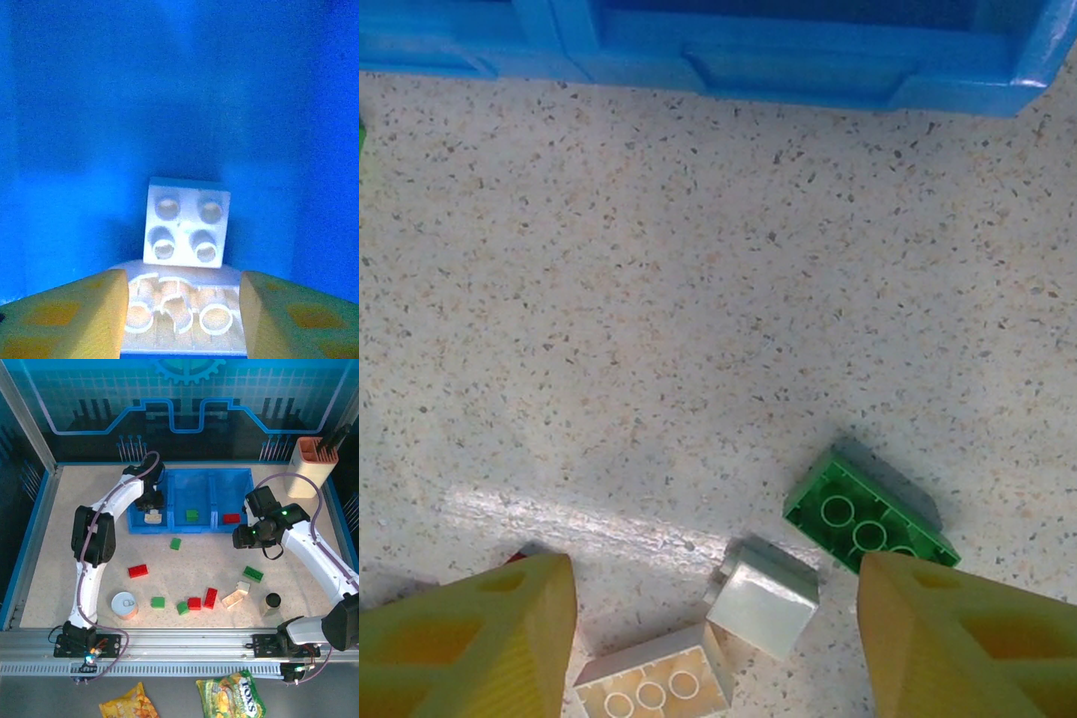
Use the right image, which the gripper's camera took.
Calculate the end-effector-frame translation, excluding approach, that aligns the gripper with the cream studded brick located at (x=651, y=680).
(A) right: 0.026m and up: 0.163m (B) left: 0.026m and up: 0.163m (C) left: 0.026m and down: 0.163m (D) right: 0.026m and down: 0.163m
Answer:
C
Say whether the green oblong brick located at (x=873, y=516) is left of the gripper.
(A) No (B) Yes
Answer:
A
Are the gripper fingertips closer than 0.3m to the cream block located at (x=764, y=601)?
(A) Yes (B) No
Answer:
A
